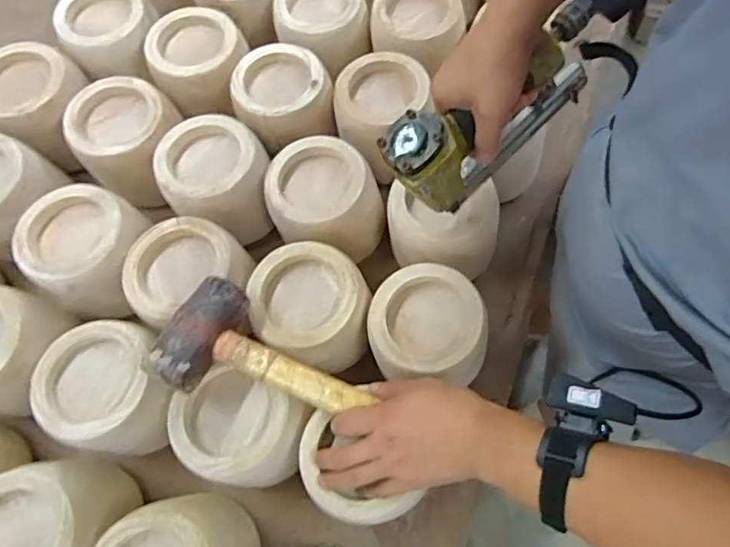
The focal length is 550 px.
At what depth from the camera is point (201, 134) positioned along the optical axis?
70.5 cm

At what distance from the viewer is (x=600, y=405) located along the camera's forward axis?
410 millimetres

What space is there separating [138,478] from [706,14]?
69.1cm

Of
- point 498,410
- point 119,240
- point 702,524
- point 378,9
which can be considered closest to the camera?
point 702,524

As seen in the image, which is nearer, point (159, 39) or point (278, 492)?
point (278, 492)

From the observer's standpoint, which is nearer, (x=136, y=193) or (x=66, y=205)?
(x=66, y=205)

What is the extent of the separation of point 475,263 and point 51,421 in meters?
0.473

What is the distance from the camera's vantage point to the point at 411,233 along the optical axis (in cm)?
61.5

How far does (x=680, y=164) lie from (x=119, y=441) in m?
0.579

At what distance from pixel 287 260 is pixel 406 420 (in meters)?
0.234

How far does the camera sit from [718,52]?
0.264m

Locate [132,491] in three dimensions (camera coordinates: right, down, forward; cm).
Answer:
(-24.8, 23.6, 63.3)

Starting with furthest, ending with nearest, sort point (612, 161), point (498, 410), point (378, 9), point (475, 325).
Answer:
point (378, 9), point (475, 325), point (498, 410), point (612, 161)

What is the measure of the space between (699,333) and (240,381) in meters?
0.448

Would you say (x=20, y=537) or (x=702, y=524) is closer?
(x=702, y=524)

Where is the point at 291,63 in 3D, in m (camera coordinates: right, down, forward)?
(-0.094, -0.277, 0.730)

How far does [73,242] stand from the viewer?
66.5cm

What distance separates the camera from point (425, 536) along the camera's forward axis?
0.632 meters

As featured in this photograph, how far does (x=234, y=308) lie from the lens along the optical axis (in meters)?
0.565

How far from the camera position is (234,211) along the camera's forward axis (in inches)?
27.22

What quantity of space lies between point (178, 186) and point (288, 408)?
294mm

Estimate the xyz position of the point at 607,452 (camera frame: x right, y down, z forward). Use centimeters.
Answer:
(17.4, 12.8, 37.5)

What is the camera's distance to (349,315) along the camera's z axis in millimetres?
592
